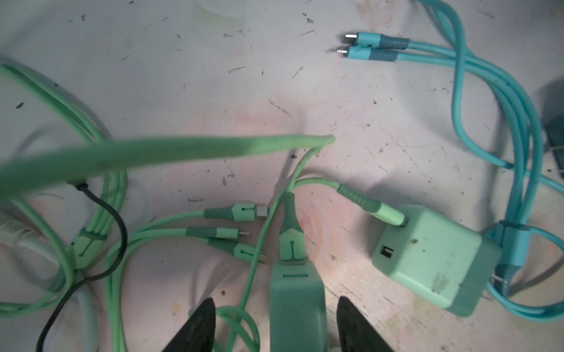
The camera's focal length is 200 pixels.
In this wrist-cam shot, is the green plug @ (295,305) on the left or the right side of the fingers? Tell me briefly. To bring the tool in line with the green plug @ (295,305), nudge it right.
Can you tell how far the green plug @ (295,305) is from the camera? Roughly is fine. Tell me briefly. From the lens, the green plug @ (295,305) is about 9 centimetres away.
